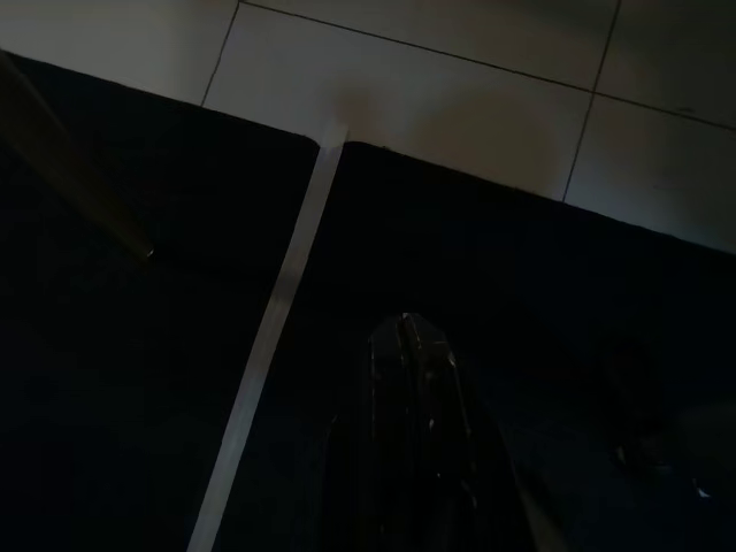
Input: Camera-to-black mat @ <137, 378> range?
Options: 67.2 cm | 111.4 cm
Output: 67.2 cm
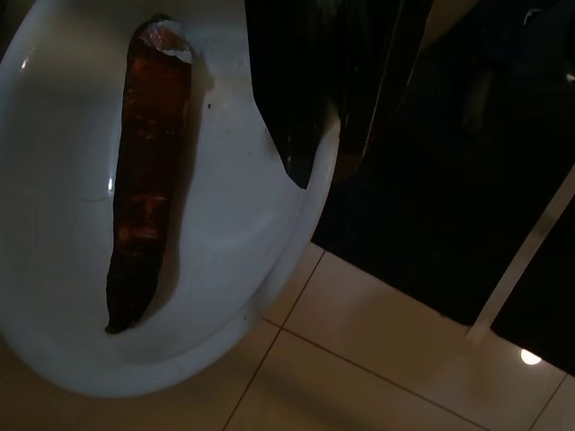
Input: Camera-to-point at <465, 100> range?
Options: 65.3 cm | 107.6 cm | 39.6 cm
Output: 65.3 cm
